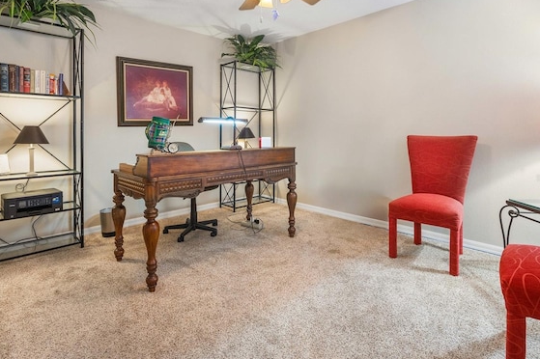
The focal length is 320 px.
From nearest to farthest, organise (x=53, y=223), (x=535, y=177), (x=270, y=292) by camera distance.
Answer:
1. (x=270, y=292)
2. (x=535, y=177)
3. (x=53, y=223)

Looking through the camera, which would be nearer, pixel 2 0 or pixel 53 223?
pixel 2 0

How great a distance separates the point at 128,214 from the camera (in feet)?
12.6

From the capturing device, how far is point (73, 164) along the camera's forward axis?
127 inches

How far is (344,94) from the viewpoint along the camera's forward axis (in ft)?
13.3

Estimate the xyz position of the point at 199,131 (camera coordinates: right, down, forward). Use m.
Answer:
(-0.97, -0.66, 4.41)

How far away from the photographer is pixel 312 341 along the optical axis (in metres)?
1.71

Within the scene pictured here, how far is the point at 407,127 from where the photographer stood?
3.53 metres

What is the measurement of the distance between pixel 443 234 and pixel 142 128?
11.6ft

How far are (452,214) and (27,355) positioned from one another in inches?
110

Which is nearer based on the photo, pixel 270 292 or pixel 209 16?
pixel 270 292

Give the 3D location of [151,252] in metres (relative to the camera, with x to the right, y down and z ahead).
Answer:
(-0.84, 0.51, 2.26)

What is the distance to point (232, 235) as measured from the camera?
11.2ft

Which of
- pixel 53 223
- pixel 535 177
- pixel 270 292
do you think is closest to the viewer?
pixel 270 292

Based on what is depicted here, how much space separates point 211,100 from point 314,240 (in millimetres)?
2454

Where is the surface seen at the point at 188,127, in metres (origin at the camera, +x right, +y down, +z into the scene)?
(-1.09, -0.69, 4.30)

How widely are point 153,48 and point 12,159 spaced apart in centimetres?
194

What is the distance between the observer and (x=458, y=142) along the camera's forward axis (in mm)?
2892

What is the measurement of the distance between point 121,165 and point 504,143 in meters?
3.27

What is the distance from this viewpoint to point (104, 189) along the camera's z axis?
361cm

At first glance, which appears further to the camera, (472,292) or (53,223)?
(53,223)

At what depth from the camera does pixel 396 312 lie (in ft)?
6.57

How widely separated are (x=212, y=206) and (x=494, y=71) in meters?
3.56
